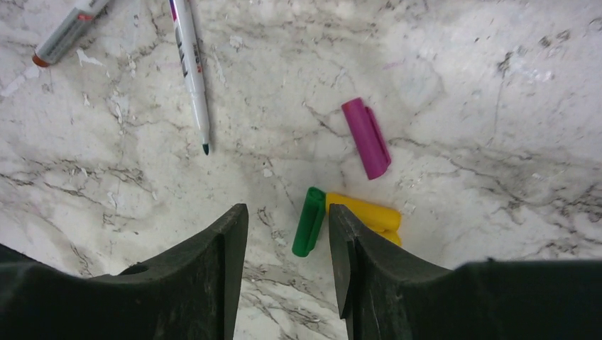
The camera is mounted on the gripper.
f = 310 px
Question: Determine if the end effector, advanced 5 cm along its pointing direction, would still be short of the green-tip pen @ (190, 71).
Answer: Yes.

Question: How far ahead of your fingertips is the green cap @ (309, 221), counting only the way the gripper faces, in cm?
Answer: 0.9 cm.

Question: Q: lateral offset of the magenta cap @ (365, 137) from the end effector's fingertips. (in cm)
Answer: 3.9 cm right.

Question: camera to the orange-end pen @ (67, 34) distance pls
(in cm)
Answer: 18.2 cm.

Question: Along the gripper's pointing direction, would the yellow cap @ (363, 210) lie beyond a 2 cm advance?
Answer: No.

Question: How far does the hand have to reach forward to get level with the magenta cap @ (365, 137), in cm?
Answer: 3.1 cm.

